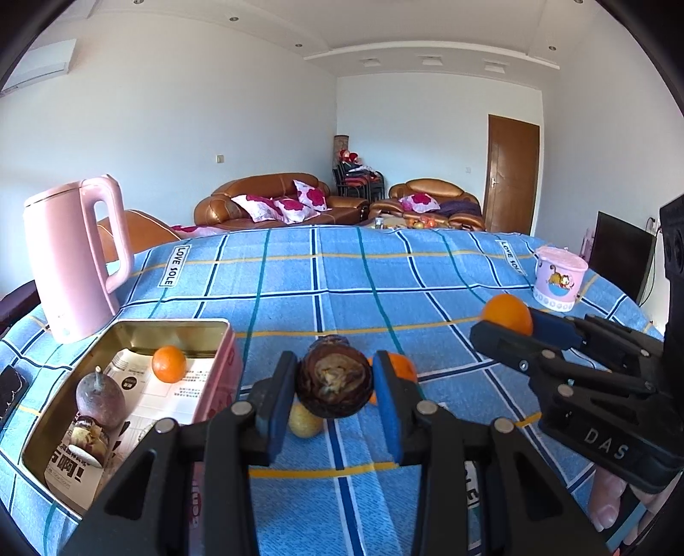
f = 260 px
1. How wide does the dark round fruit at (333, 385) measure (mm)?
It measures about 34 millimetres.
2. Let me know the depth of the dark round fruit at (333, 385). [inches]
The camera is 4.1 inches from the dark round fruit at (333, 385).
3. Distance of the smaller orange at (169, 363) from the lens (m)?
It's roughly 0.191 metres from the lens.
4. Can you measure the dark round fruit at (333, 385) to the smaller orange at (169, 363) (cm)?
Around 17.0 centimetres, point to point.
